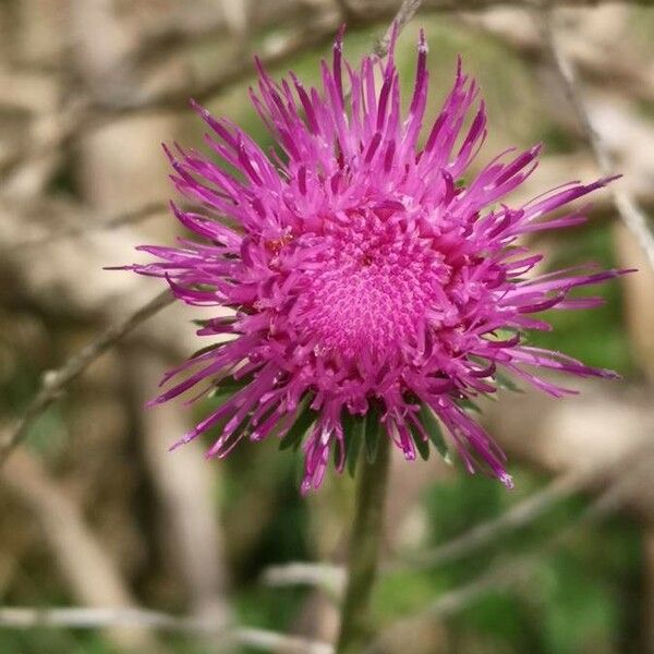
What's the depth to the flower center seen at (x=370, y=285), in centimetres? 15.2 centimetres
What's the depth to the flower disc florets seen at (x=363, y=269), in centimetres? 15.3 centimetres
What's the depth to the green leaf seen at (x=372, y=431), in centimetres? 15.5 centimetres
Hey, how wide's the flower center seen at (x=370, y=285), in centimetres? 1.5 centimetres
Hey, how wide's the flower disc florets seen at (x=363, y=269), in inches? 1.8 inches
